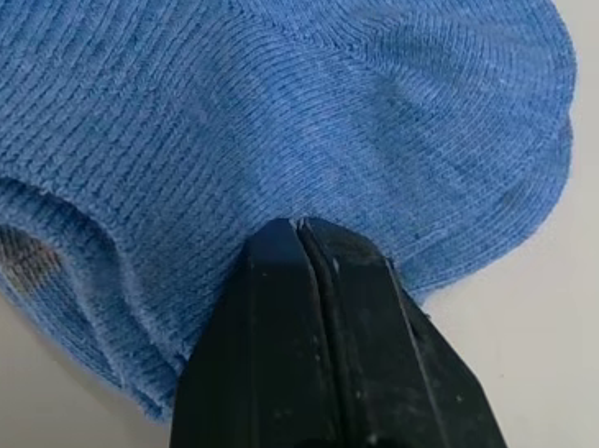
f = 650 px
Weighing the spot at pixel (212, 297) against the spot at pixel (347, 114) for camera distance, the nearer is the spot at pixel (212, 297).
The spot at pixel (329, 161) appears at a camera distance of 100 mm.
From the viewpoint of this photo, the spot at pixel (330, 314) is 68 mm away.
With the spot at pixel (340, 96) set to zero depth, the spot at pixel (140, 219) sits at -26 mm.
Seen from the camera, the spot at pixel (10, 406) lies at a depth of 90 mm.
